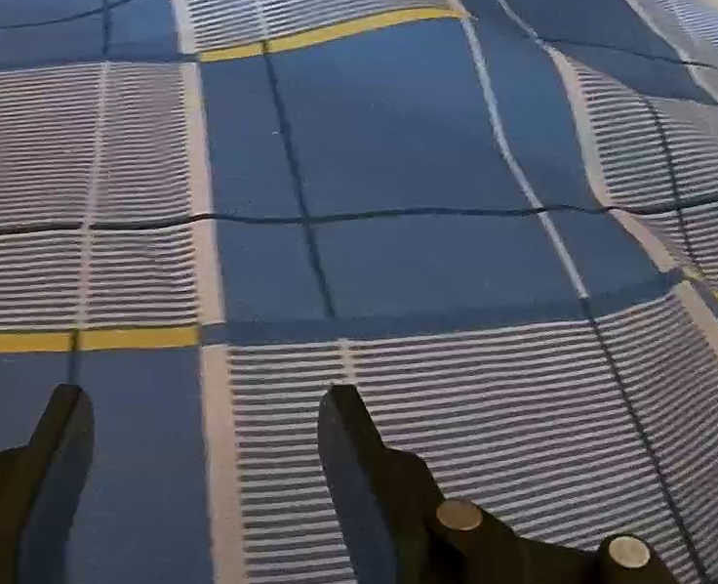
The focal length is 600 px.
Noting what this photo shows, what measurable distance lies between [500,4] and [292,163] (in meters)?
0.216

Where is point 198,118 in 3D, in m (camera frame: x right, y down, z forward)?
(-0.064, -0.071, 0.232)

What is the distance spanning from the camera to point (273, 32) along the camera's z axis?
0.869ft

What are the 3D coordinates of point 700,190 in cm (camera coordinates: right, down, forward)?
(15.9, -4.0, 23.9)

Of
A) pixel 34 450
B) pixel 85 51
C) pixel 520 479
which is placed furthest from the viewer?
pixel 85 51

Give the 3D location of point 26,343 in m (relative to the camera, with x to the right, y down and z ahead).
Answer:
(-0.097, 0.017, 0.158)

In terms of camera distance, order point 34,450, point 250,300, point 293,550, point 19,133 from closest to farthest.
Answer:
point 34,450 < point 293,550 < point 250,300 < point 19,133

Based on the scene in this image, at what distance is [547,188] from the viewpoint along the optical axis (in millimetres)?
242

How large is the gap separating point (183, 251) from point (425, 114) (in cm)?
12.5

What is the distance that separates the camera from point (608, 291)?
0.694 feet

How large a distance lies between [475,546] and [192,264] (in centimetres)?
13.7

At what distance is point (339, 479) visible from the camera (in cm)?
10.2

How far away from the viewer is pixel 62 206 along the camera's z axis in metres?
0.191

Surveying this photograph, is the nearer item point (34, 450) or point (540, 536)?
point (34, 450)

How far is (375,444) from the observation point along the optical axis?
0.099 m

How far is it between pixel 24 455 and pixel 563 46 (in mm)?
350

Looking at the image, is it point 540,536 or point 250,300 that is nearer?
point 540,536

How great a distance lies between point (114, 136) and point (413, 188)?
12.1cm

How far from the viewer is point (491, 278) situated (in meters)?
0.206

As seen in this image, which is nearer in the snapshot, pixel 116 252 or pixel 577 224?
pixel 116 252

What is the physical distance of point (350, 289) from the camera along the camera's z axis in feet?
0.632

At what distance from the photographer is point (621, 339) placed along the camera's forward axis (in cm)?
19.9
